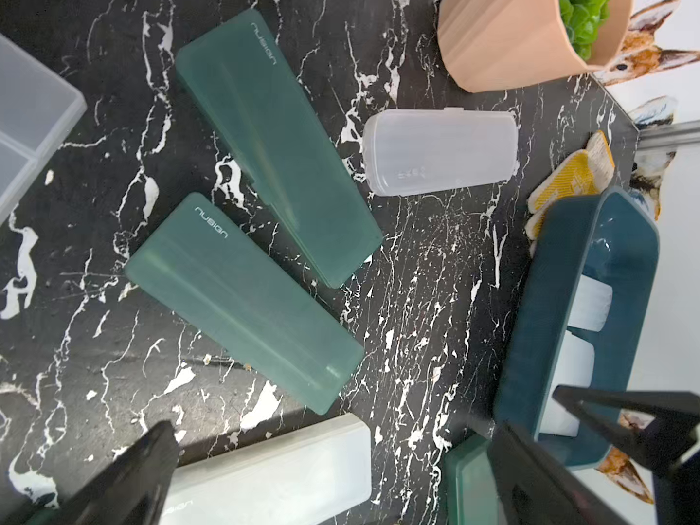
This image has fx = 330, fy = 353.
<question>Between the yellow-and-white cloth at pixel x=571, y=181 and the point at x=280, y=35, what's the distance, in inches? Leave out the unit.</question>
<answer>18.5</answer>
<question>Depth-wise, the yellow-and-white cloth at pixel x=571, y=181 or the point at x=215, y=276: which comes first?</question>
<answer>point at x=215, y=276</answer>
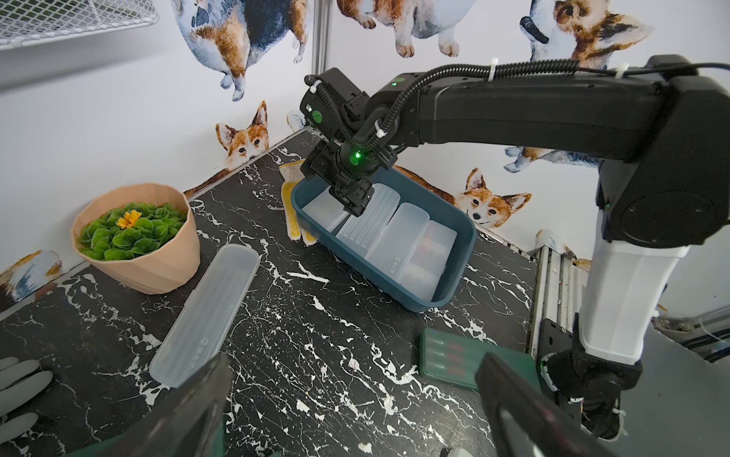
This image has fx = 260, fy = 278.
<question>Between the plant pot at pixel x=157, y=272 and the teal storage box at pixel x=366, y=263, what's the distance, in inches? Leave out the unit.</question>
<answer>12.2</answer>
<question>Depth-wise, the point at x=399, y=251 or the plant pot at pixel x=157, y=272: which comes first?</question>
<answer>plant pot at pixel x=157, y=272</answer>
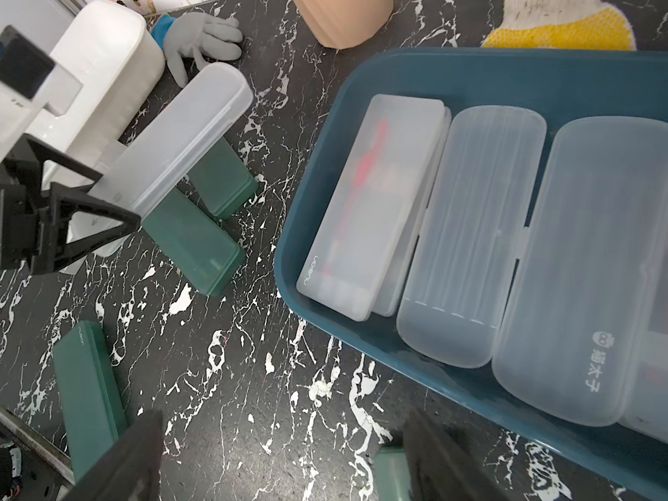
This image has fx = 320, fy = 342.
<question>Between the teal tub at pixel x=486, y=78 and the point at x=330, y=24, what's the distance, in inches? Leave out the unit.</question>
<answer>7.6</answer>
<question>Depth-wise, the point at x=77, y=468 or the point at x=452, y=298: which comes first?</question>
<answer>point at x=452, y=298</answer>
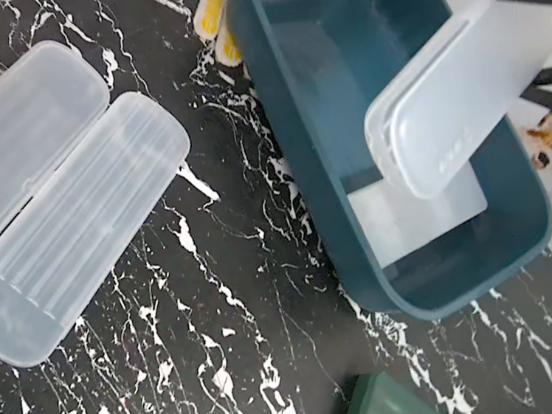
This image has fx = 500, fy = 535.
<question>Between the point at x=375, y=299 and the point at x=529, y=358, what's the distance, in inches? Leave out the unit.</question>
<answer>9.6</answer>
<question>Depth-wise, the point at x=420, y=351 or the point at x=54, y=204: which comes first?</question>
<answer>point at x=54, y=204</answer>
